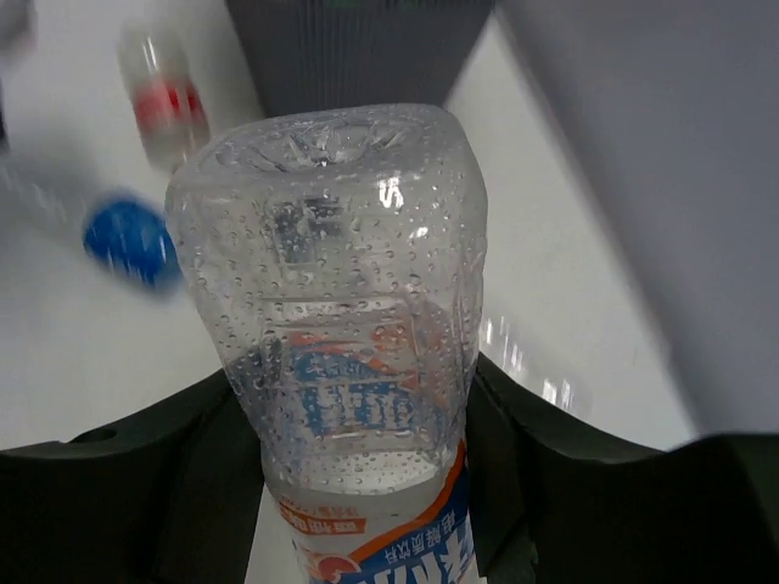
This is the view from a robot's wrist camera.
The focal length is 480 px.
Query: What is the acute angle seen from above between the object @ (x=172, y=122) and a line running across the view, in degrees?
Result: 67 deg
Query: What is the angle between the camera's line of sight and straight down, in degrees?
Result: 17 deg
